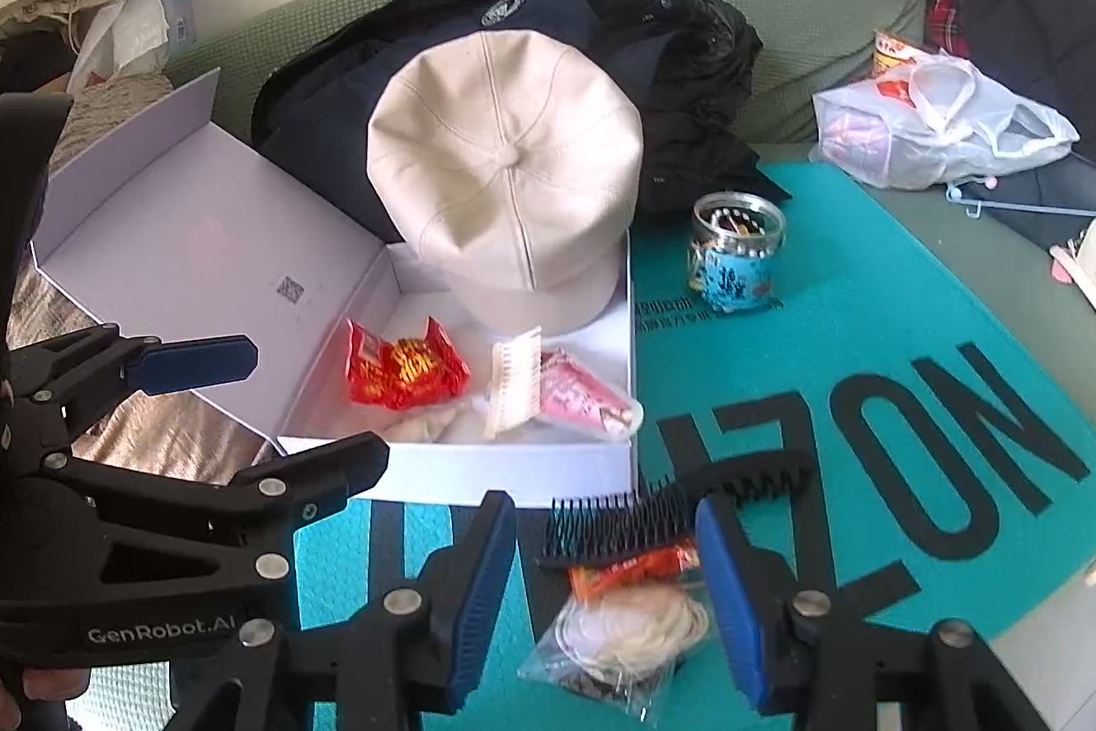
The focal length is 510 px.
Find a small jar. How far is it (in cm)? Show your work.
Location: (735, 255)
Edge pixels: (688, 247), (776, 257)
Span in pixels = sqrt((776 - 688)^2 + (257 - 247)^2) = 89 px
Actual span ≈ 7.3 cm
Distance from the camera = focal length * actual span / span in pixels = 510 * 7.3 / 89 = 41.8 cm
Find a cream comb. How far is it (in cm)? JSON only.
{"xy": [514, 378], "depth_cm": 35.7}
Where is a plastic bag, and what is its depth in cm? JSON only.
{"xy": [938, 129], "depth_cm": 54.6}
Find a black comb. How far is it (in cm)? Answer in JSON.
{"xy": [675, 509], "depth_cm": 27.2}
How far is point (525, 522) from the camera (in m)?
0.294
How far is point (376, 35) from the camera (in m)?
0.460
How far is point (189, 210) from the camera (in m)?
0.278
